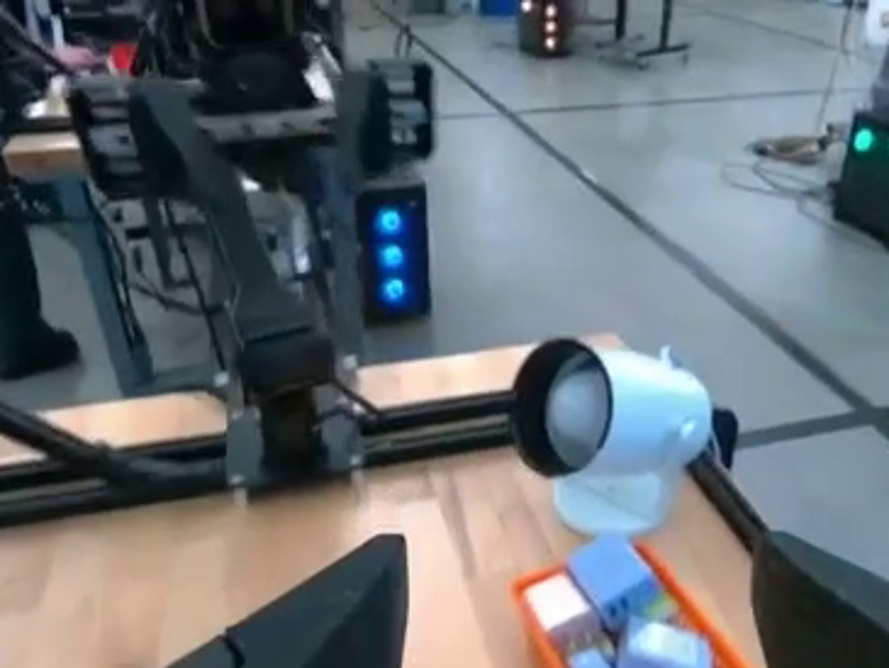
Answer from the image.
Input: Does a 2 centimeters opening suffice to grasp the blue block located at (607, 569) across its width?
Output: no
